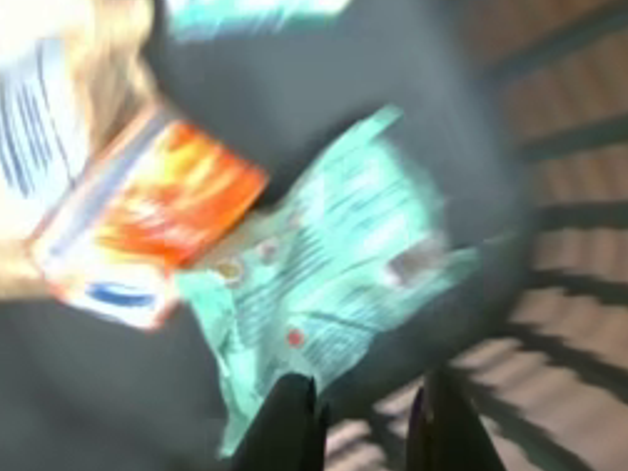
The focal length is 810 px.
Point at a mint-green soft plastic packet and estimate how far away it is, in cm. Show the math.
Pixel: (332, 265)
Edges: (254, 214), (365, 352)
Size in pixels = sqrt((365 - 254)^2 + (352 - 214)^2) = 177 px
Physical size ≈ 7.2 cm
Distance from the camera = focal length * physical size / size in pixels = 810 * 7.2 / 177 = 32.9 cm
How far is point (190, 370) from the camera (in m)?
0.33
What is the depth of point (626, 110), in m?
0.25
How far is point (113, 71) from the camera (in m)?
0.32
